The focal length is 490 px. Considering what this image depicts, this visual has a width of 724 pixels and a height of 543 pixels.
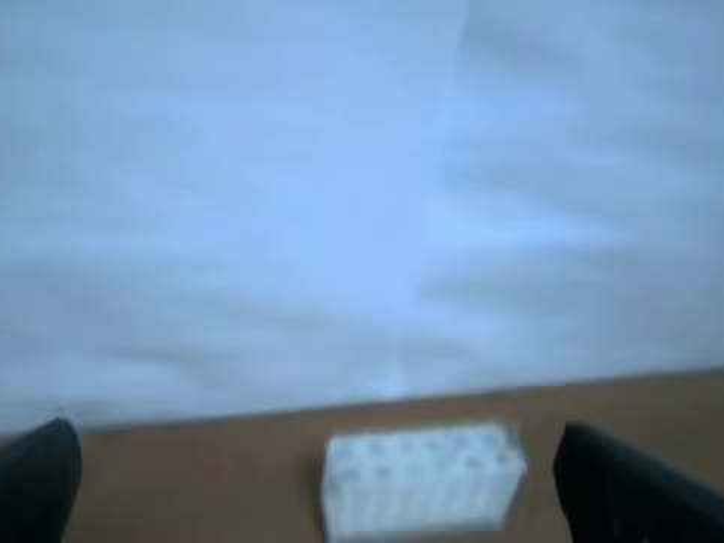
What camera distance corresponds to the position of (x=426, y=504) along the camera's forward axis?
45.4 cm

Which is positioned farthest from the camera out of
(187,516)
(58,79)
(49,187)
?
(187,516)

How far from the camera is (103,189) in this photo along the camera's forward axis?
0.416m

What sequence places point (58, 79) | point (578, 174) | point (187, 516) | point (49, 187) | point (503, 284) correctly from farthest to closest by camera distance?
1. point (503, 284)
2. point (578, 174)
3. point (187, 516)
4. point (49, 187)
5. point (58, 79)

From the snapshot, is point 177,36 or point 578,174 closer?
point 177,36

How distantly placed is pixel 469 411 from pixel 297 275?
0.992 ft

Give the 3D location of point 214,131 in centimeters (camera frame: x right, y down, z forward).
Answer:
(-13.0, -12.3, 42.1)

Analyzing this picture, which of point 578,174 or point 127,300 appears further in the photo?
point 578,174

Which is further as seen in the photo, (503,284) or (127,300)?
(503,284)

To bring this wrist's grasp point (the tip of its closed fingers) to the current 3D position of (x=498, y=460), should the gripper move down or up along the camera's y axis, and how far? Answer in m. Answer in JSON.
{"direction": "down", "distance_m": 0.138}

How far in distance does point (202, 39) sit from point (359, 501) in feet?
1.358

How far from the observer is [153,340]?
0.505 metres

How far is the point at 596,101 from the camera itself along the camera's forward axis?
513 millimetres

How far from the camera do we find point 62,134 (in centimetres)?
38.7

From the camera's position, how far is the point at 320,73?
1.391 feet

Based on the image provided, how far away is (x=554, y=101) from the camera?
50.0 cm

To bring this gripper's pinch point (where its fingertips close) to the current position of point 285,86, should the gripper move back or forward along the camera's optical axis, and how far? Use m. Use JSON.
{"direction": "forward", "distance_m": 0.325}

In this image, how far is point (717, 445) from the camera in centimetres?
65.1

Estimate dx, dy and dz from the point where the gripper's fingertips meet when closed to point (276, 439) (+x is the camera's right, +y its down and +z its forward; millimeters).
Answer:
(-91, 160, 465)

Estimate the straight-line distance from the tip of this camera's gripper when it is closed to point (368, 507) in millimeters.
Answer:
383

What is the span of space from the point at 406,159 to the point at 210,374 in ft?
1.057

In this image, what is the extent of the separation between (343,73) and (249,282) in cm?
22.4

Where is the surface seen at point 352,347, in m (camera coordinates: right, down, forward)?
(-0.013, 0.091, 0.585)

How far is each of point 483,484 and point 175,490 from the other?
0.304 meters

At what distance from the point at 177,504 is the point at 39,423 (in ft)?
0.639

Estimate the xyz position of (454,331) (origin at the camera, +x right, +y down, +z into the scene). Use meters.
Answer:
(0.113, 0.074, 0.617)

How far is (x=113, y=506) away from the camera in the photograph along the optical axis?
1.502ft
